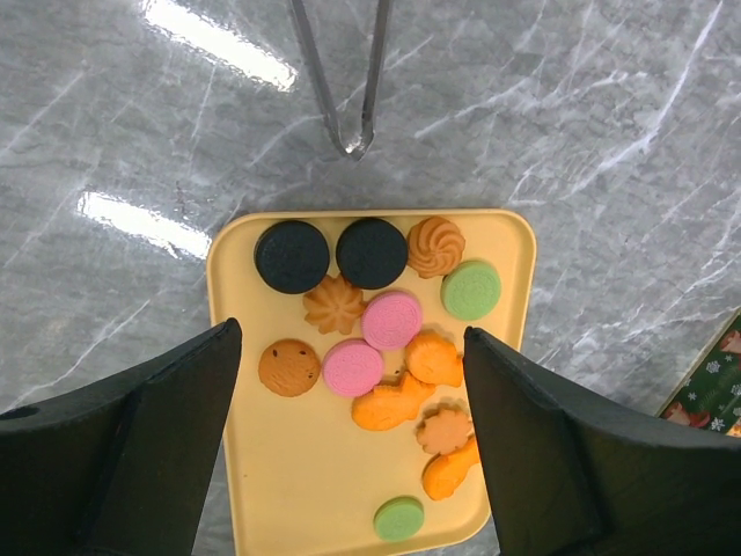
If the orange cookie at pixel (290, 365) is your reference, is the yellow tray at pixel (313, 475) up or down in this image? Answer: Down
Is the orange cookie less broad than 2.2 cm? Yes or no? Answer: No
